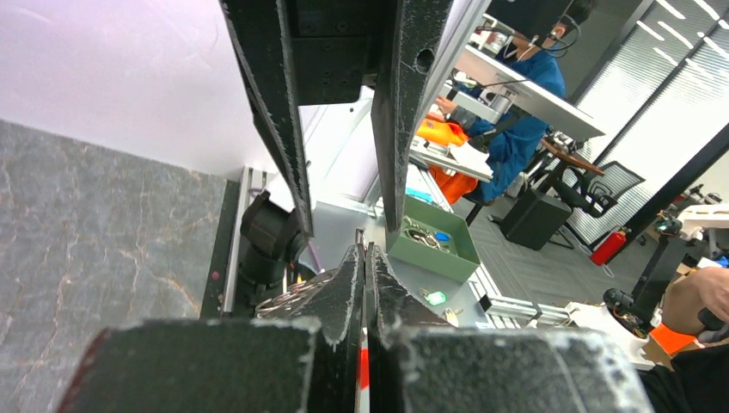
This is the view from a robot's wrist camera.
> Need depth of pixel column 585, row 58 from the camera. [inches]
165.4 inches
> Work out whether pixel column 44, row 346 or pixel column 212, row 202 is the more distant one.
Pixel column 212, row 202
> Estimate depth: pixel column 151, row 30. [inches]
24.1 inches
